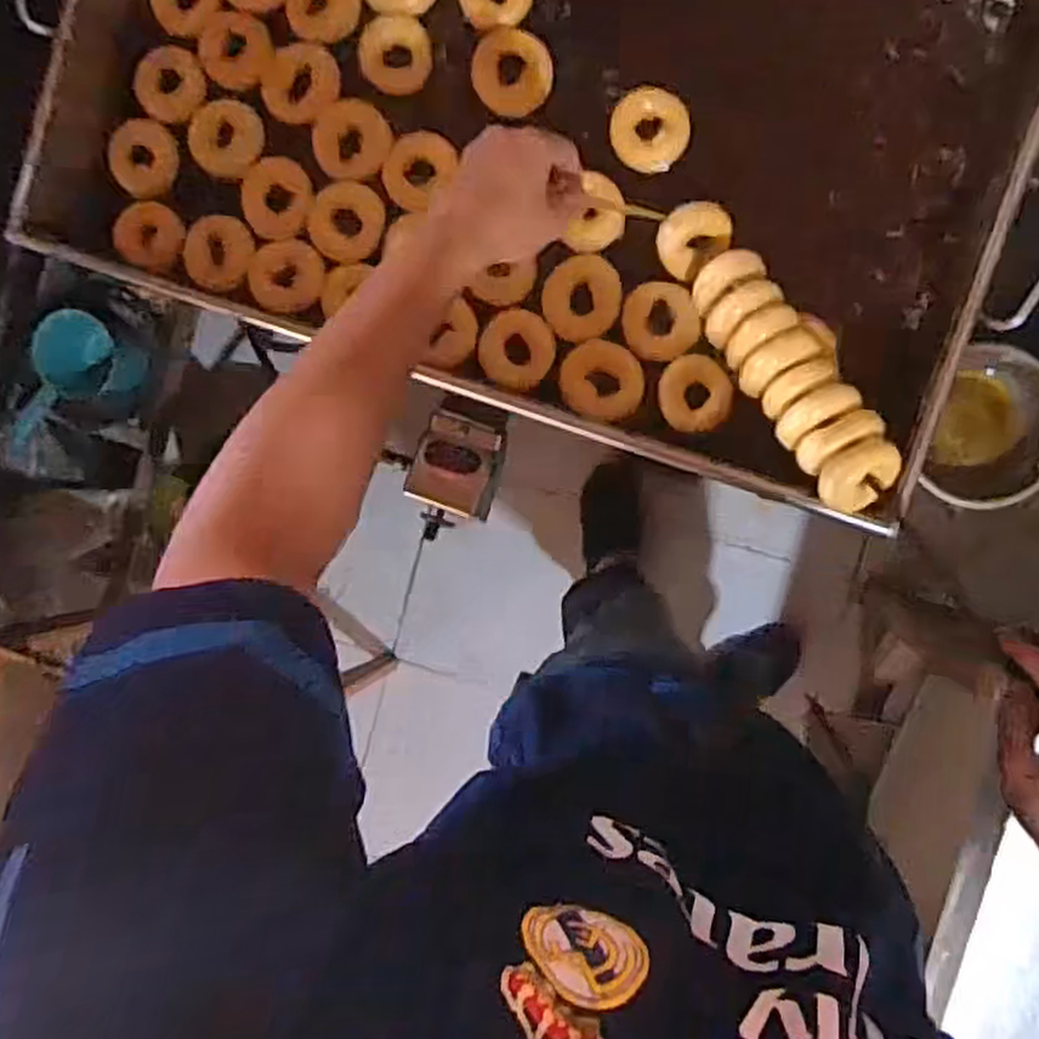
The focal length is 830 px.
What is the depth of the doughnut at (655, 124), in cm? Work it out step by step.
Edges: (650, 86), (650, 174)
Real span ≈ 8.1 cm
Span in the image = 174 - 86 = 88 px
Depth = focal length * real span / span in the image = 830 * 8.1 / 88 = 76.4 cm
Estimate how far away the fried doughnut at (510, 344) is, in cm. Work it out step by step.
Edges: (516, 308), (516, 390)
Real span ≈ 7.8 cm
Span in the image = 390 - 308 = 82 px
Depth = focal length * real span / span in the image = 830 * 7.8 / 82 = 79.0 cm
